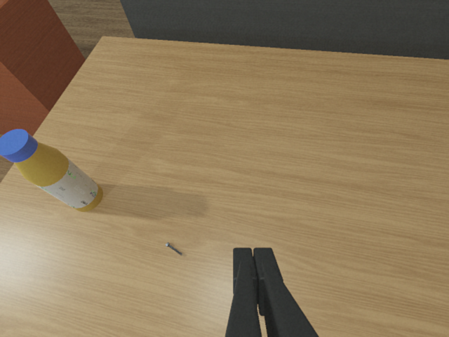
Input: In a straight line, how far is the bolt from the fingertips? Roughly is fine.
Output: 0.19 m from the fingertips.
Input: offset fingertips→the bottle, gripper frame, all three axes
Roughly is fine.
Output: Head 0.20 m to the left, 0.03 m up and 0.13 m forward.
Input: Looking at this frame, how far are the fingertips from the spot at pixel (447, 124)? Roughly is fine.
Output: About 0.40 m straight-line.
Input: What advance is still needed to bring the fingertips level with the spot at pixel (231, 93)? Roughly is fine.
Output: About 0.31 m along the axis.
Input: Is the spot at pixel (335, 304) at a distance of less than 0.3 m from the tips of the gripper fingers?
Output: yes
